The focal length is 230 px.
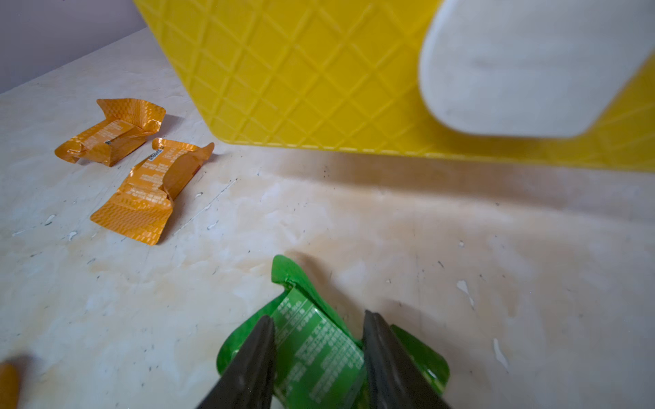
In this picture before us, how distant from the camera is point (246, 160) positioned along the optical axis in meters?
0.20

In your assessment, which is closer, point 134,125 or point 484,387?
point 484,387

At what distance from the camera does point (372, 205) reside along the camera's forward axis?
0.15 m

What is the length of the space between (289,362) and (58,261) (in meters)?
0.18

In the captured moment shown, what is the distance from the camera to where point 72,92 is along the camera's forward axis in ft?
1.12

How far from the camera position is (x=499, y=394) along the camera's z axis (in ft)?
0.31

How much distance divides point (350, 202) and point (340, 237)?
27mm

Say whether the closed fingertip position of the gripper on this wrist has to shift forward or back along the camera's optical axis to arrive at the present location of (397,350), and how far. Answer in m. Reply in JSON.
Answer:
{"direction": "back", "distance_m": 0.021}

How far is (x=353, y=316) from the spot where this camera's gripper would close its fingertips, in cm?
2.5

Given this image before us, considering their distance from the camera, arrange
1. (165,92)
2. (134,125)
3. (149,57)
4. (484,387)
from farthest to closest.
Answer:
(149,57), (165,92), (134,125), (484,387)

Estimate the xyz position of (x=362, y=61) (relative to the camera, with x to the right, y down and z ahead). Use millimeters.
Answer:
(12, -34, 62)

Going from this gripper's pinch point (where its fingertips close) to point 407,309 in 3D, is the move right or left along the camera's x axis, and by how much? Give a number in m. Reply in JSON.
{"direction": "right", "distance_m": 0.043}

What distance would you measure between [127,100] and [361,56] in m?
0.27

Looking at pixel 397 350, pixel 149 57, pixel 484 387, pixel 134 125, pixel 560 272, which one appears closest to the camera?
pixel 397 350

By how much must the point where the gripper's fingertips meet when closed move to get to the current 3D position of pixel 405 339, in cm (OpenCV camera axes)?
(3.6, 0.7, 0.3)

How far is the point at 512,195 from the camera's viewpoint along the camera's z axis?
14.9cm

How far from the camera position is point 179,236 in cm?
15.9

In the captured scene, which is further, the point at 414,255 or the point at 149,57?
the point at 149,57

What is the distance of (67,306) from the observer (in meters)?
0.14

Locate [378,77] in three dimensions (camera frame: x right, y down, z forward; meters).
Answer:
(0.017, -0.031, 0.064)

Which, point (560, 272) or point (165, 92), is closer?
point (560, 272)

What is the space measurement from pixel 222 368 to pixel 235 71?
0.11 m

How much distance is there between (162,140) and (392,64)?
21.3 cm

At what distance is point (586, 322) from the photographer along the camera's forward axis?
104mm

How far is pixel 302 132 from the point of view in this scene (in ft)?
0.28

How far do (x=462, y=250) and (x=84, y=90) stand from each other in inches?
20.22

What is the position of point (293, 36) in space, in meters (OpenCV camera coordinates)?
(-0.007, -0.041, 0.062)
